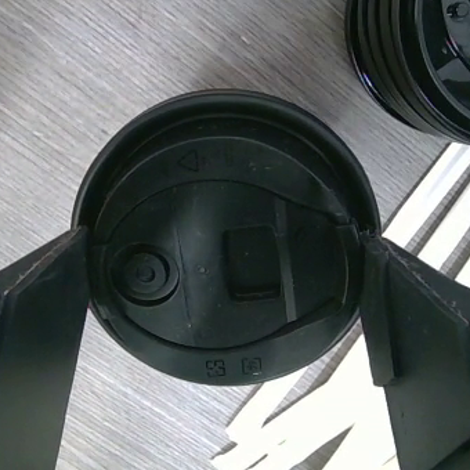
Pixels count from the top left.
<question>would the coffee be more than 13 cm across
A) No
B) Yes</question>
<answer>A) No</answer>
